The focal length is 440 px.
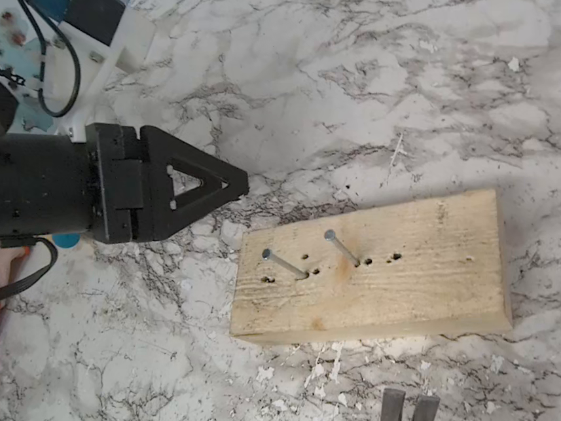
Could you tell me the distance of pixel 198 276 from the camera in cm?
43.5

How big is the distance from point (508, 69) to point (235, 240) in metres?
0.274

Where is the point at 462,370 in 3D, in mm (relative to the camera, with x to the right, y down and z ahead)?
(119, 98, 264)

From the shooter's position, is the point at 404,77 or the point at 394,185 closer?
the point at 394,185

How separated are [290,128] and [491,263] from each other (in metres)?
0.254

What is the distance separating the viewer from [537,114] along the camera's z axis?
30.5cm

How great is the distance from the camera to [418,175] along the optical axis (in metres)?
0.343

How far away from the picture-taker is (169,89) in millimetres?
588

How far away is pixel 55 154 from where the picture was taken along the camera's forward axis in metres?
0.277

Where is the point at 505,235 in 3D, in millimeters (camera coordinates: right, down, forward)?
(158, 15, 283)

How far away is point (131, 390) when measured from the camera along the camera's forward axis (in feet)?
1.396

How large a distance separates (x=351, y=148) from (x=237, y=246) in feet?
0.440

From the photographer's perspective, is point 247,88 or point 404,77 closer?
point 404,77

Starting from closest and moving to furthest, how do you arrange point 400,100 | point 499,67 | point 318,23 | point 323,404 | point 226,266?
point 323,404 → point 499,67 → point 400,100 → point 226,266 → point 318,23

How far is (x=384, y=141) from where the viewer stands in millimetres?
376

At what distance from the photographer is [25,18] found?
711mm

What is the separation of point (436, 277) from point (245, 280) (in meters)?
0.151
